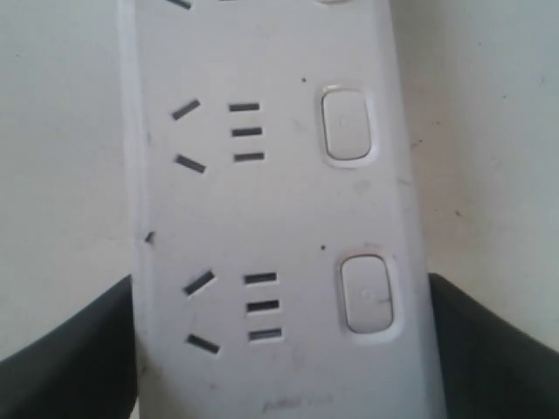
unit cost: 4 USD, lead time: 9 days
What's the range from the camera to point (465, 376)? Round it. Roughly 9 cm.
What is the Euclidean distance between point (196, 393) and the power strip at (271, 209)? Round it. About 4 cm.
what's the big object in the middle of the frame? a white power strip
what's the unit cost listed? The unit cost is 4 USD.
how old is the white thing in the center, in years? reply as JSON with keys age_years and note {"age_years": null, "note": "can't tell age from a photo"}
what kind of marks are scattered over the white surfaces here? small dark specks and smudges
